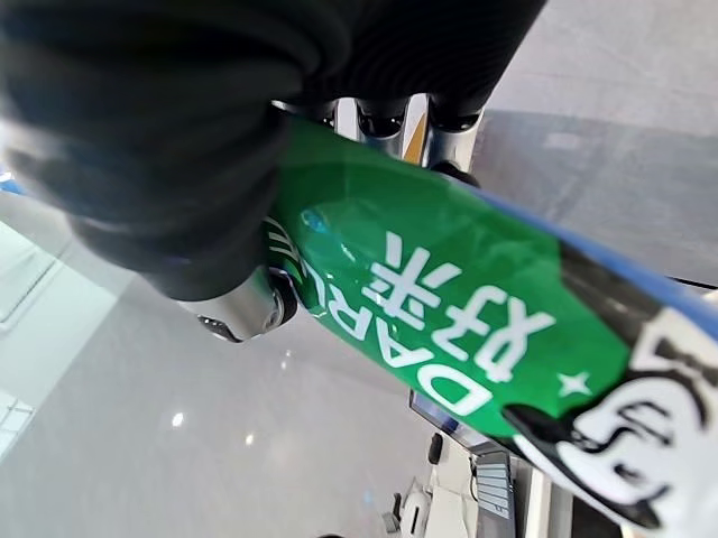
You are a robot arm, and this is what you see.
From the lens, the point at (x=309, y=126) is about 90 millimeters away.
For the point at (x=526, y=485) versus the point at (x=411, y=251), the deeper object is the point at (x=526, y=485).
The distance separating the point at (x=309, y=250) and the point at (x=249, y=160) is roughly 30 millimeters.
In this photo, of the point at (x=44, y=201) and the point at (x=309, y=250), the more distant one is the point at (x=309, y=250).
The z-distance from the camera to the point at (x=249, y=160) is 64 millimeters.
